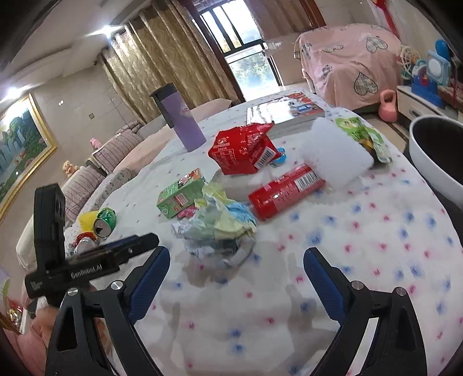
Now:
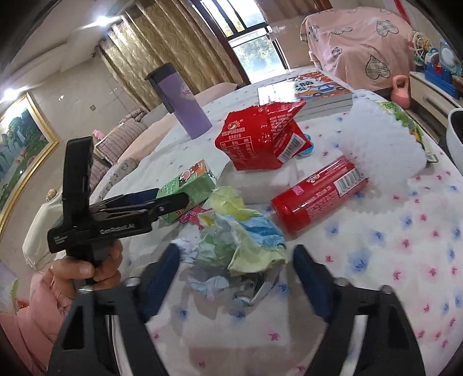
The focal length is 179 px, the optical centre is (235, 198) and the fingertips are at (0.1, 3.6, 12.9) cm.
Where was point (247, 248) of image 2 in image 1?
[225, 217]
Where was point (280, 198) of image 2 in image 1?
[254, 194]
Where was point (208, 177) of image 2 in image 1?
[202, 181]
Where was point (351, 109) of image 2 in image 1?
[312, 127]
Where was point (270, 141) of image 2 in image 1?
[247, 152]
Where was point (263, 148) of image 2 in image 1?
[242, 158]
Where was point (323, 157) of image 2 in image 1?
[294, 165]
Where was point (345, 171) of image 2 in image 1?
[304, 173]
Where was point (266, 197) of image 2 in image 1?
[246, 195]
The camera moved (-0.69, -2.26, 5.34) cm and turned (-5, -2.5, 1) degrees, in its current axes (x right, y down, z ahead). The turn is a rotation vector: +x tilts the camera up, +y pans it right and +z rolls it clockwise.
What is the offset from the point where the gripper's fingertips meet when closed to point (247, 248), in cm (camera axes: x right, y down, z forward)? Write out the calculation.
In image 1: (225, 217)
Lens distortion: small
Without the rotation = (225, 217) rotated by (5, 2.5, -1) degrees = (233, 201)
Shift in y = 201 - 248 = -47 px
Pixels from centre = 201 - 198 = 3 px
Depth = (focal length · move down - pixels from centre · move ahead) / shift = (179 · (-2.26) - 3 · 5.34) / (-47) = (-404.54 - 16.02) / (-47) = -420.56 / (-47) = 8.9 cm
Right of the camera = (x - centre x) · depth / focal length = (247 - 235) · 8.9 / 179 = 0.6 cm
Down from the camera = (y - centre y) · depth / focal length = (248 - 198) · 8.9 / 179 = 2.5 cm
Offset = (right, down, depth) - fingertips = (0.6, 2.5, 8.9) - (0.1, 3.6, 12.9) = (0.5, -1.1, -4.0) cm
Between the fingers? no
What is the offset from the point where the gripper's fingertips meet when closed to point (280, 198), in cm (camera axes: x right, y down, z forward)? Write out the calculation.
In image 1: (254, 194)
Lens distortion: small
Without the rotation = (254, 194) rotated by (5, 2.5, -1) degrees = (262, 178)
Shift in y = 178 - 198 = -20 px
Pixels from centre = 178 - 198 = -20 px
Depth = (focal length · move down - pixels from centre · move ahead) / shift = (179 · (-2.26) - (-20) · 5.34) / (-20) = (-404.54 - (-106.8)) / (-20) = -297.74 / (-20) = 14.9 cm
Right of the camera = (x - centre x) · depth / focal length = (280 - 235) · 14.9 / 179 = 3.7 cm
Down from the camera = (y - centre y) · depth / focal length = (198 - 198) · 14.9 / 179 = 0.0 cm
Offset = (right, down, depth) - fingertips = (3.7, 0.0, 14.9) - (0.1, 3.6, 12.9) = (3.6, -3.6, 2.0) cm
Between the fingers? no
